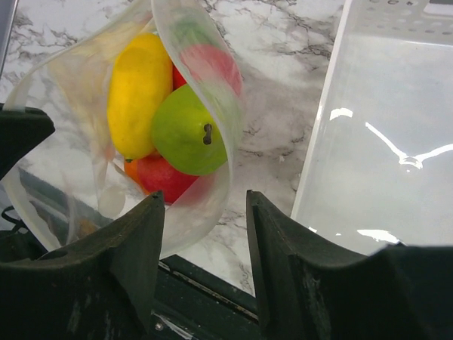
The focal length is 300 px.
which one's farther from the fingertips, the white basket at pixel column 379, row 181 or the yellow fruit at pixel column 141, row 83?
The white basket

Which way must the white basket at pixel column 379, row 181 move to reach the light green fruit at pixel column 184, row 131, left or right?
Left

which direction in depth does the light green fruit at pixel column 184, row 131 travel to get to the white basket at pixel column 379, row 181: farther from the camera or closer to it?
Farther

